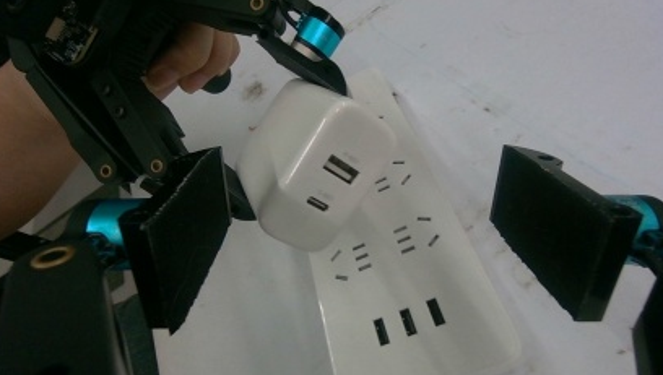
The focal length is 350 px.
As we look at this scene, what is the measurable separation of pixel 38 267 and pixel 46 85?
107 millimetres

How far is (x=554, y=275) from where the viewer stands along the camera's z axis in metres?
0.086

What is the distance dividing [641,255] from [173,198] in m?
0.102

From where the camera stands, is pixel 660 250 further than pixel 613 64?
No

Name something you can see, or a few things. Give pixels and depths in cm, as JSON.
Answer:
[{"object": "white power strip", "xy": [420, 291], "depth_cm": 17.3}]

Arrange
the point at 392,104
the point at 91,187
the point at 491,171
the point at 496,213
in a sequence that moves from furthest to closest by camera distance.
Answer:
the point at 91,187, the point at 392,104, the point at 491,171, the point at 496,213

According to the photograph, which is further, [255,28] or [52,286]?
[255,28]

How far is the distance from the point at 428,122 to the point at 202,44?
0.529 ft

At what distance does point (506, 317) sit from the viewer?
0.152 m

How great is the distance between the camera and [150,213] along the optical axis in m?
0.072

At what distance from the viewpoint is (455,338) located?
156 millimetres

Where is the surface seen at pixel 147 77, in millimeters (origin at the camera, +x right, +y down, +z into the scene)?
(-92, -55, 175)

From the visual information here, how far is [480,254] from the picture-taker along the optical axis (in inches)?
7.77

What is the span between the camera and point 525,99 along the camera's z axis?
23.5cm

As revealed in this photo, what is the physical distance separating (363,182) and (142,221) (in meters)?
0.068

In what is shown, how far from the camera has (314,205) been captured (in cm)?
11.4

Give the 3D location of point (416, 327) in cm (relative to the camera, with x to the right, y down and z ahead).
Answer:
(4.0, 6.6, 16.5)

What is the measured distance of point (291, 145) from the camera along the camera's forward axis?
0.116 meters
